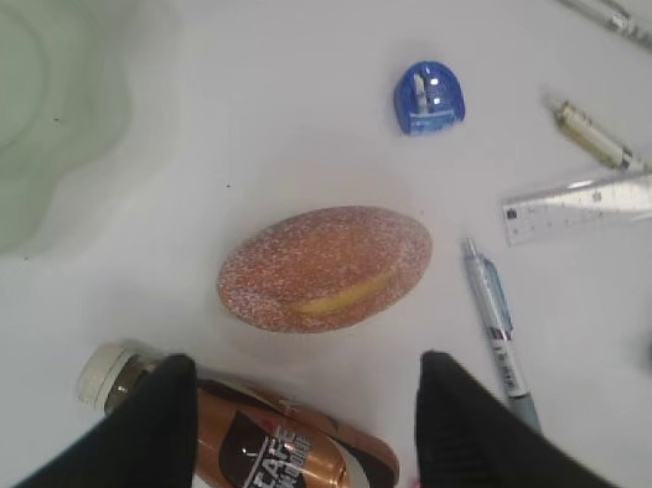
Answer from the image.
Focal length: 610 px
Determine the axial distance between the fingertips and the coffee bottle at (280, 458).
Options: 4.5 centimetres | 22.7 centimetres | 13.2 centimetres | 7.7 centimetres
13.2 centimetres
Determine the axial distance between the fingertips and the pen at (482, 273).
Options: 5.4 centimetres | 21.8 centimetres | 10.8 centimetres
21.8 centimetres
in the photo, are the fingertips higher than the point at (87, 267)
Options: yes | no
no
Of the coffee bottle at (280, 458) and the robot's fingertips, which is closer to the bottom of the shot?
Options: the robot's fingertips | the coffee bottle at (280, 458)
the coffee bottle at (280, 458)
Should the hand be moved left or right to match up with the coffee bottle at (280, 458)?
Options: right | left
left
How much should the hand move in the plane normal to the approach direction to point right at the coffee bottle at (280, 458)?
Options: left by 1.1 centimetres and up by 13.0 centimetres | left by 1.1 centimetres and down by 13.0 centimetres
left by 1.1 centimetres and down by 13.0 centimetres
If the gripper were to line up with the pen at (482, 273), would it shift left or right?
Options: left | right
right
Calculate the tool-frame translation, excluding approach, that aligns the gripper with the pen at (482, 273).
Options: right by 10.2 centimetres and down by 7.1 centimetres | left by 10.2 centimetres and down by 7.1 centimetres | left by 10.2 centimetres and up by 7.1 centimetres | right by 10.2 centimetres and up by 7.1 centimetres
right by 10.2 centimetres and down by 7.1 centimetres
